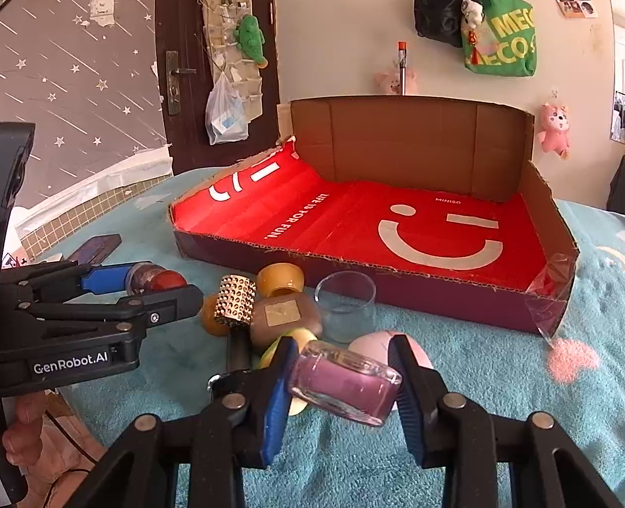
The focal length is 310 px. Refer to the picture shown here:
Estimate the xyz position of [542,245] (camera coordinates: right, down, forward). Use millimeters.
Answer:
(203, -10, 214)

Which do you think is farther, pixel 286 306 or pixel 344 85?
pixel 344 85

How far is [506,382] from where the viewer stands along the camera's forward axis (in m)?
0.146

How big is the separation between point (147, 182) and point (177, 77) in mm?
435

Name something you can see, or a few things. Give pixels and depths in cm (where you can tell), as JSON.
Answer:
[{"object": "studded bottle", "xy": [236, 302], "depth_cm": 19.4}, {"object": "small purple glass bottle", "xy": [344, 384]}, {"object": "clear glass", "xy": [346, 304]}]

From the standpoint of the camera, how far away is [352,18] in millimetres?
1153

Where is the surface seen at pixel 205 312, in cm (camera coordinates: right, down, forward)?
(-8.1, 4.3, 21.5)

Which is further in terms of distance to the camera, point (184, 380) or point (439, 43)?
point (439, 43)

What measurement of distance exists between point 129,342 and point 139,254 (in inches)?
11.12

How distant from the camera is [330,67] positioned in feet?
4.420

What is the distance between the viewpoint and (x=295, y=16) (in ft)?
4.139

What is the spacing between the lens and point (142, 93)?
0.785 m

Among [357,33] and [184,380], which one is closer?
[184,380]

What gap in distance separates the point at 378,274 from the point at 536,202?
0.653ft

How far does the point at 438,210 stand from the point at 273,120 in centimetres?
143.1

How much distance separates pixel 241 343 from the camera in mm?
189

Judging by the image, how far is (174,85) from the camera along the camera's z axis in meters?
0.945

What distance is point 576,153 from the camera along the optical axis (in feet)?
3.176
